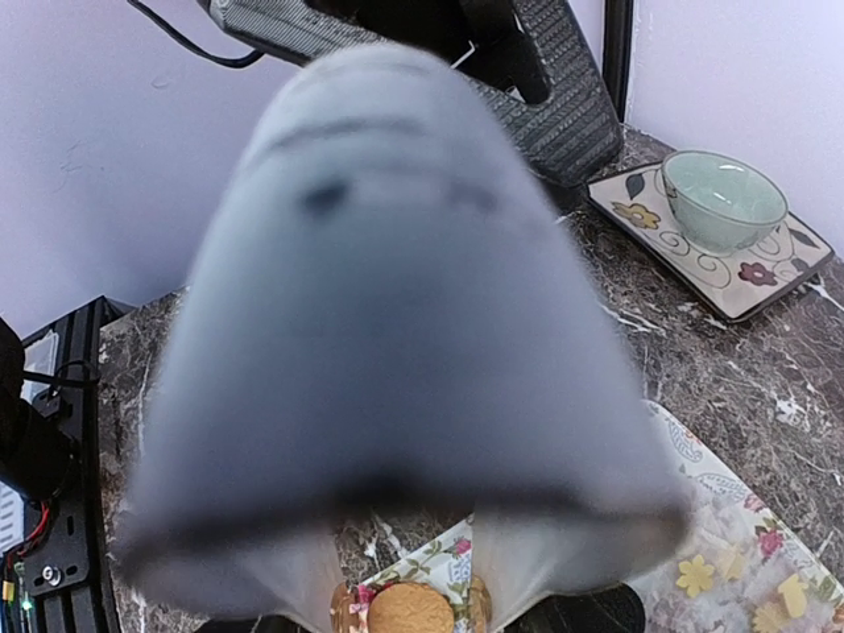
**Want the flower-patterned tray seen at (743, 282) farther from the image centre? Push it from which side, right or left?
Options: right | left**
left

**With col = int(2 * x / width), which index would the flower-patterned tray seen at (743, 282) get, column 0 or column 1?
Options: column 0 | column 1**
column 1

